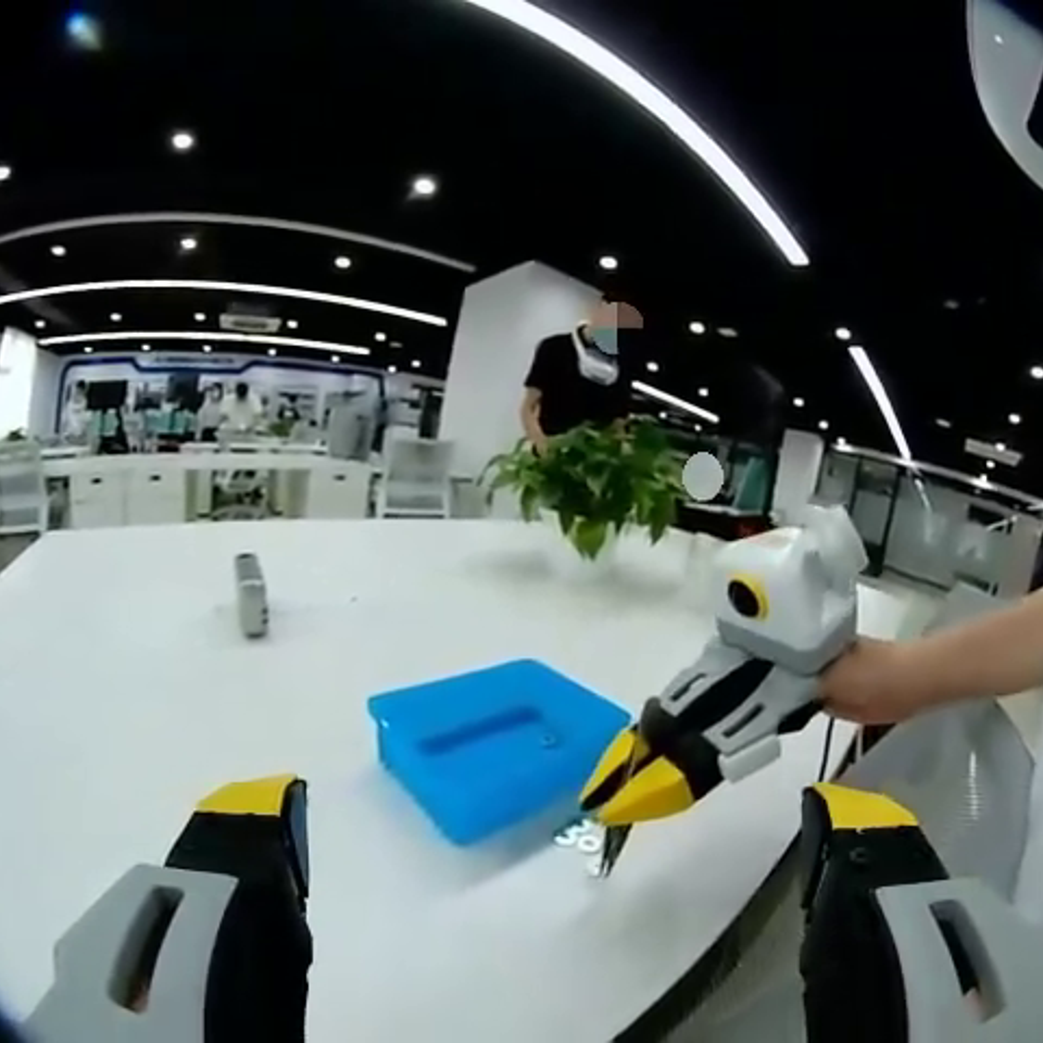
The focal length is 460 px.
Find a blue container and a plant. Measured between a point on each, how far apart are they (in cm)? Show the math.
Blue container: pixel (494, 744), depth ≈ 35.3 cm
Plant: pixel (609, 479), depth ≈ 78.3 cm
Difference across the image ≈ 32.7 cm
Depth difference = 78.3 − 35.3 = 43.0 cm
Distance = √(difference across the image² + depth difference²) = √(32.7² + 43.0²) = 54.0 cm
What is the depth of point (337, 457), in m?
3.106
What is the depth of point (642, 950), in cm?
18.2
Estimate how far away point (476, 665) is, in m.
0.490
